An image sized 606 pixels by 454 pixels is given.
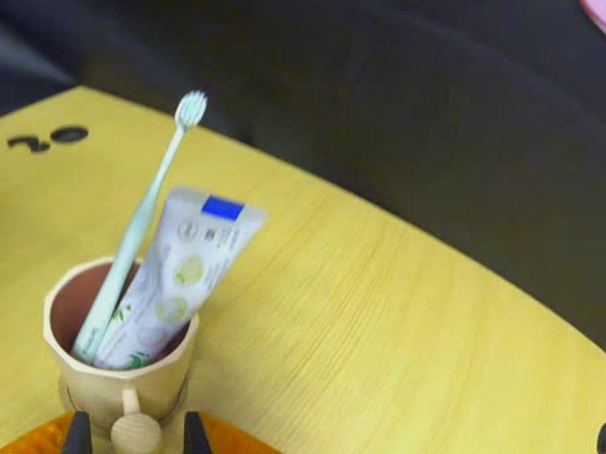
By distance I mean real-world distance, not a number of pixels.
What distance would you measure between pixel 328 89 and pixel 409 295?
261 mm

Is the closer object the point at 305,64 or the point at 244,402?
the point at 244,402

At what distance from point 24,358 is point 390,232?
427 mm

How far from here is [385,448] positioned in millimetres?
285

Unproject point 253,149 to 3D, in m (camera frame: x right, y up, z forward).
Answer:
(-0.064, 0.121, 0.544)

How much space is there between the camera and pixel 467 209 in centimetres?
45.3

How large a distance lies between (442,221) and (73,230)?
435 millimetres

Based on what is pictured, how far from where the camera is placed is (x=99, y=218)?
1.248 feet

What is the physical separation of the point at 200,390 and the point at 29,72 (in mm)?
656

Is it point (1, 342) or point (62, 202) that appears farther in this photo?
point (62, 202)

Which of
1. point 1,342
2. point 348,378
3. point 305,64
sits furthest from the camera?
point 305,64

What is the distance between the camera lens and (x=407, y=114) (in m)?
0.40

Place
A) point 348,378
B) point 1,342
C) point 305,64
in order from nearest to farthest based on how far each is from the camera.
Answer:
point 1,342, point 348,378, point 305,64

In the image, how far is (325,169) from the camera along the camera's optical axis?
516 mm

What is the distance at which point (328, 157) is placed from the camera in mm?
498

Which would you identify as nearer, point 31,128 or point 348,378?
point 348,378

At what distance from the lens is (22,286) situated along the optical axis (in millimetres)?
292

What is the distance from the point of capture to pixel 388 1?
309 millimetres

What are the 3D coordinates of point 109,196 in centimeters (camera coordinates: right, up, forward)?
(-21.7, 4.1, 40.9)

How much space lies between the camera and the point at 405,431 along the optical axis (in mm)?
302

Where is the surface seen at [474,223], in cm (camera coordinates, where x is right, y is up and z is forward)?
(21.9, 0.6, 46.1)

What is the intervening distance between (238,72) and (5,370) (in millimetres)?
440

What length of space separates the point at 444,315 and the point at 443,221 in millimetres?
130
